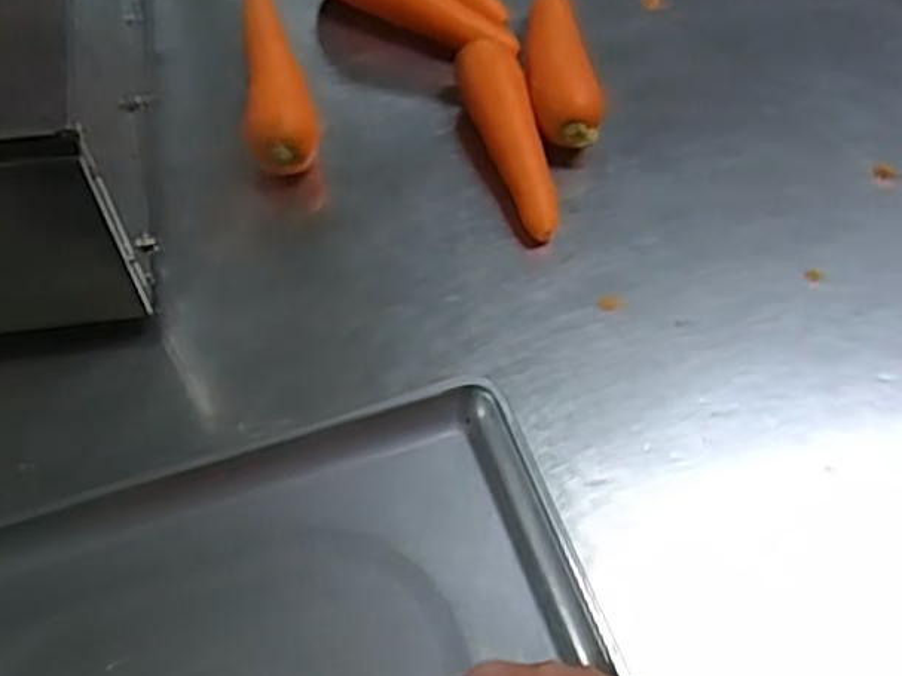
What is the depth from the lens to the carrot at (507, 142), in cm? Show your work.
Edges: (474, 40), (547, 243)
Real span across the line of sight ~ 14.6 cm
Span in the image = sqrt((547 - 474)**2 + (243 - 40)**2) = 216 px
Focal length ~ 930 px
Depth = focal length * real span / span in the image = 930 * 14.6 / 216 = 62.9 cm
